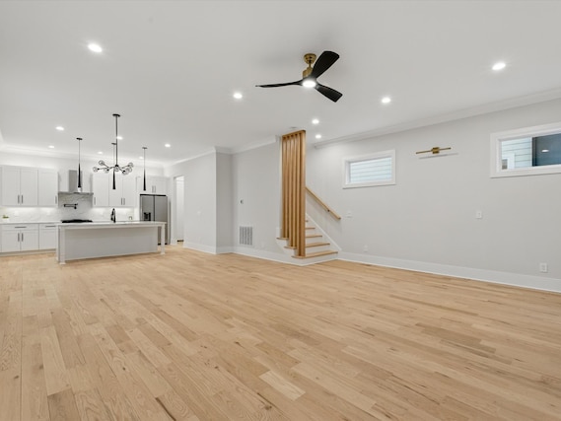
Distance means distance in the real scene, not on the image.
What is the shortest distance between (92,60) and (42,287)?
134 inches

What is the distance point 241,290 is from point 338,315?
1.56 m

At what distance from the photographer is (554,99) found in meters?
4.07

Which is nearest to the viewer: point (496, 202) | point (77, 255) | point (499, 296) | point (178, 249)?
point (499, 296)

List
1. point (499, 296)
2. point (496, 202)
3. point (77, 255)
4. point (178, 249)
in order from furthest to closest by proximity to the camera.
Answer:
point (178, 249) > point (77, 255) > point (496, 202) > point (499, 296)

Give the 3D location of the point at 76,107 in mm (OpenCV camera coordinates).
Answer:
(-3439, -1728, 4636)

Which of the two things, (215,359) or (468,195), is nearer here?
(215,359)

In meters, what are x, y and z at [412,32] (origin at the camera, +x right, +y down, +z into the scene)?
(1.30, -1.76, 2.68)

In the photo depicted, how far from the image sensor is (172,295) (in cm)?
379

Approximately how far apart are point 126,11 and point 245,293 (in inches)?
134

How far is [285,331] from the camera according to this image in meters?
2.64

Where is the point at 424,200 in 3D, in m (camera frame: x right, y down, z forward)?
(2.85, -0.19, 5.37)

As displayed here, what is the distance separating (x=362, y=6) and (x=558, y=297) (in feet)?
14.9

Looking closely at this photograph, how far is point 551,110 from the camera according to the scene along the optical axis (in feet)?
13.4

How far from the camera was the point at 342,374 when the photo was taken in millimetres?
1946

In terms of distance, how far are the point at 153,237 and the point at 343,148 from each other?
18.8 feet

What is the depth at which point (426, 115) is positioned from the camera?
508cm

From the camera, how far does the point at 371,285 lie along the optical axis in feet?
14.3

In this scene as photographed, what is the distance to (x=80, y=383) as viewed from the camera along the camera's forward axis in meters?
1.84

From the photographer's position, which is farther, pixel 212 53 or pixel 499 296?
pixel 499 296

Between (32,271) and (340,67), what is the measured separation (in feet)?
21.4

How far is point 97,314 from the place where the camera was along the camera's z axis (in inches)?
121

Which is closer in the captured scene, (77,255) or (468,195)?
(468,195)
